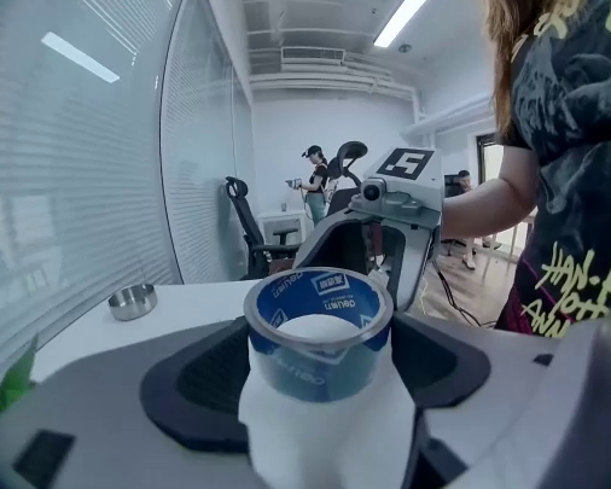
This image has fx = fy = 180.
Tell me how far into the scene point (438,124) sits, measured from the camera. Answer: 6.8ft.
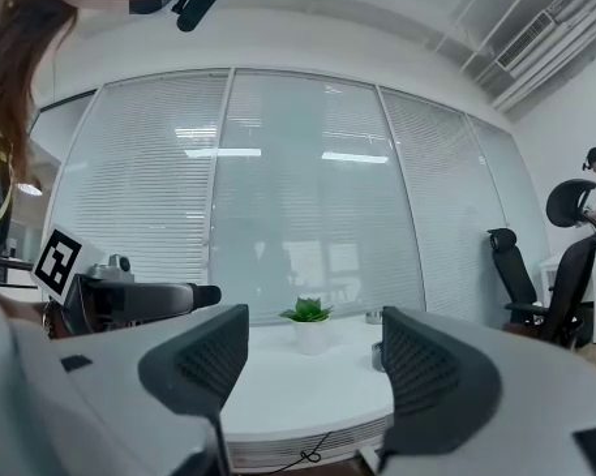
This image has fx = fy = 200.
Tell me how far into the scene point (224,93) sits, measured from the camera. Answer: 3.3ft.
